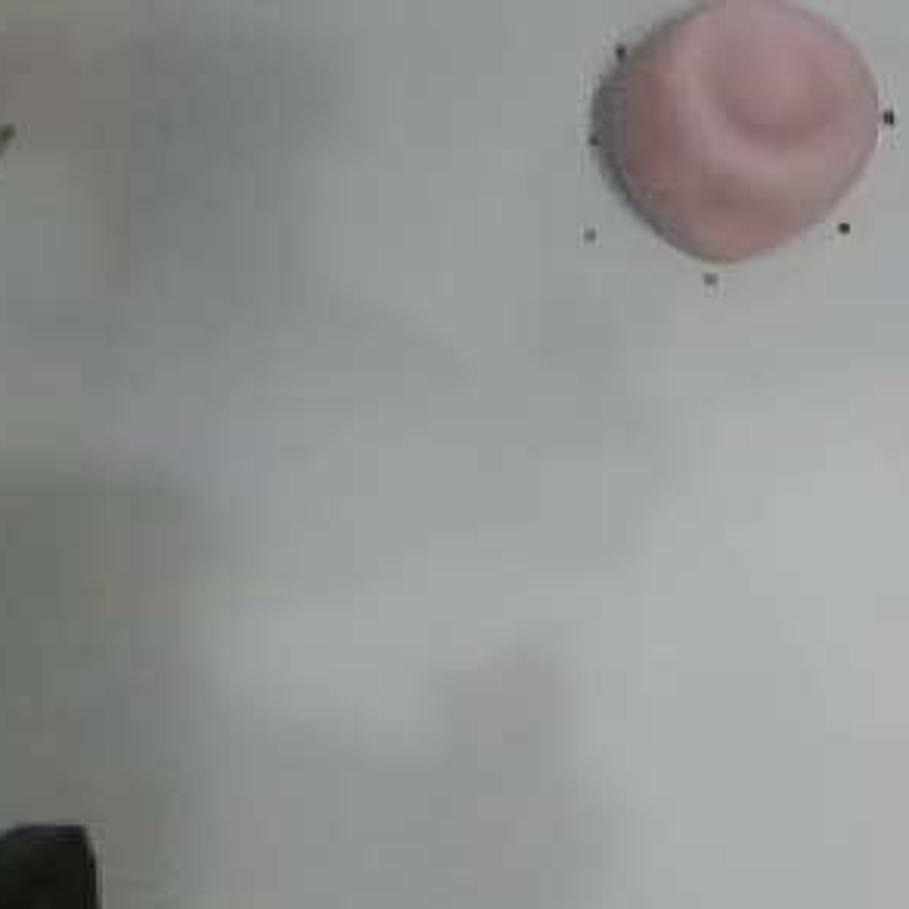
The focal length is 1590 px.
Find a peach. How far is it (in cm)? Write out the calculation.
Position in the image: (739, 122)
Edge pixels: (621, 192), (861, 55)
Apparent span = sqrt((861 - 621)^2 + (192 - 55)^2) = 276 px
Physical span ≈ 5.8 cm
Depth = focal length * physical span / apparent span = 1590 * 5.8 / 276 = 33.4 cm
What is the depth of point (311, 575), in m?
0.341
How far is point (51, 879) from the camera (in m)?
0.110
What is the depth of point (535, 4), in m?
0.355
